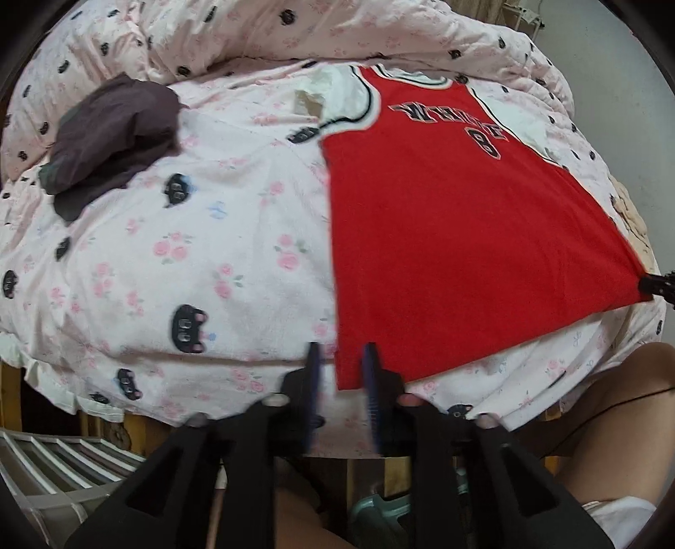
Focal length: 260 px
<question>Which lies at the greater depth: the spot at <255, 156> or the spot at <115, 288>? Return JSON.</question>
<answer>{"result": "spot at <255, 156>"}</answer>
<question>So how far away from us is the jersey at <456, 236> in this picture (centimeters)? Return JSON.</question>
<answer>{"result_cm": 16.6}</answer>
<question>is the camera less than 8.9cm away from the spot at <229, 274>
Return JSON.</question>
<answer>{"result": false}</answer>
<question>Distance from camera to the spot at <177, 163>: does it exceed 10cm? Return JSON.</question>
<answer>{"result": true}</answer>
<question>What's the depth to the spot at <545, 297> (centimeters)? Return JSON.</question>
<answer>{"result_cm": 15.8}</answer>
